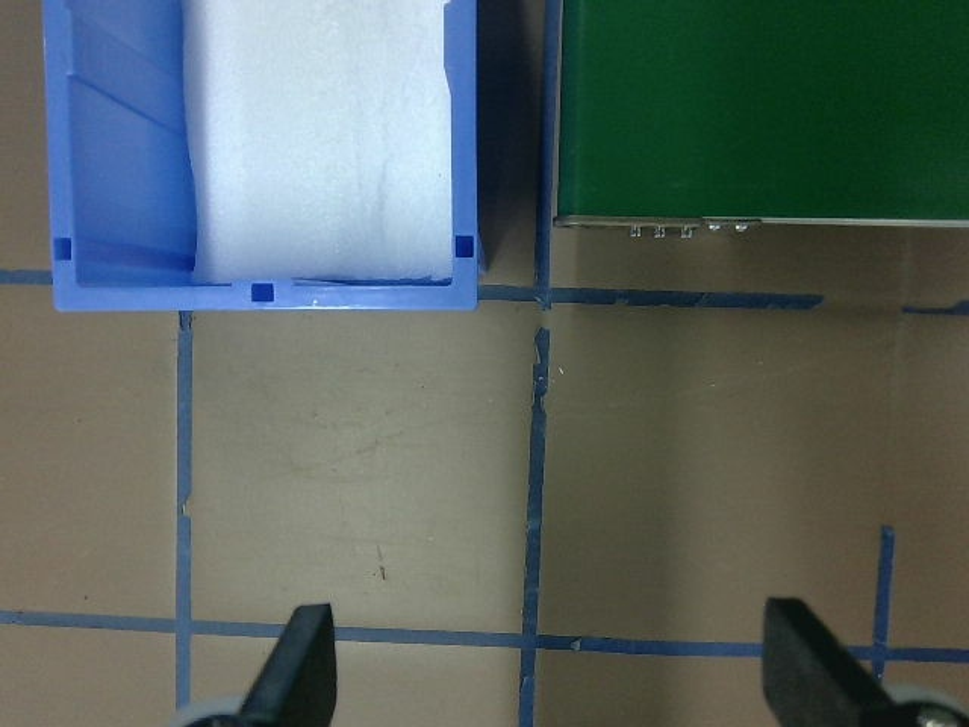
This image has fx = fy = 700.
In the photo, does the blue bin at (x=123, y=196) appear to the left of the hand? True or false?
true
what depth is the blue bin at
(Unit: m)
approx. 0.37 m
quick one: wrist camera frame, up or down for the fingers to point at the blue bin
up
